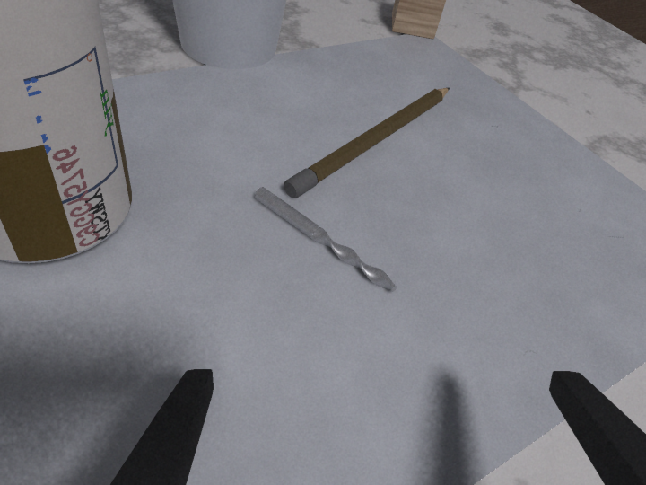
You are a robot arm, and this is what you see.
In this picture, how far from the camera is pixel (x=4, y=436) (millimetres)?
151
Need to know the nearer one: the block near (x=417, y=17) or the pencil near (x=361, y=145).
pencil
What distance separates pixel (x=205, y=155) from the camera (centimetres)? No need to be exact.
25
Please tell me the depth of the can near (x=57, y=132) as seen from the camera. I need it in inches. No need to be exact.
6
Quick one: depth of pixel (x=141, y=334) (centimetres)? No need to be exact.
18
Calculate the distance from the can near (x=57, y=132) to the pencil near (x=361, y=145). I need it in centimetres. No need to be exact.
15
